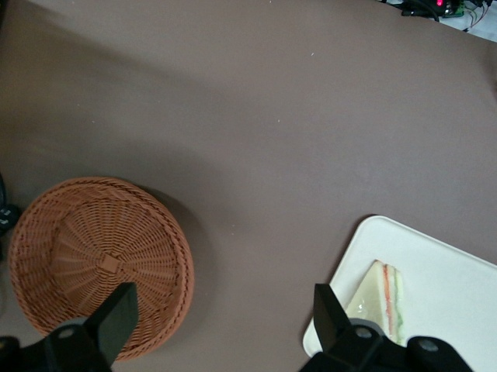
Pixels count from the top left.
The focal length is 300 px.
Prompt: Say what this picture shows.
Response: A robot's black gripper hovers over a grey-brown surface holding a round wicker basket and a white tray with a wedge-shaped sandwich on it.

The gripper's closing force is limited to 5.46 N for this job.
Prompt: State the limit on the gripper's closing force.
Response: The closing force is limited to 5.46 N.

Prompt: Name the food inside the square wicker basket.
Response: The basket is round, and it's empty.

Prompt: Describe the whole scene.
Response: An empty, round brown wicker basket sits on the left of a plain grey-brown surface, and a white tray with a triangular sandwich is at the lower right. Two black gripper fingers reach in from the bottom edge. Some dark electronics with a small red light and wires are partly visible in the top right corner.

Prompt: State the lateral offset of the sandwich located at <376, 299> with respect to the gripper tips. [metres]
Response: right 0.203 m

